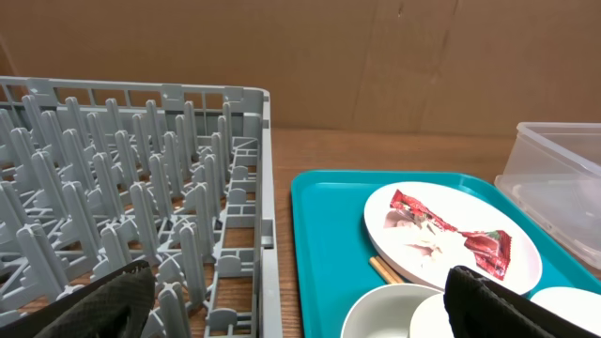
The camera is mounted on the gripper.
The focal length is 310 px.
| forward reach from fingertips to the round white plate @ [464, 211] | 10 in |
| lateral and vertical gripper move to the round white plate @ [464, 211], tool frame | 8 in right, 6 in down |
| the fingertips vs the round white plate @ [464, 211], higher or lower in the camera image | lower |
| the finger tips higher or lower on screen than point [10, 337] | higher |
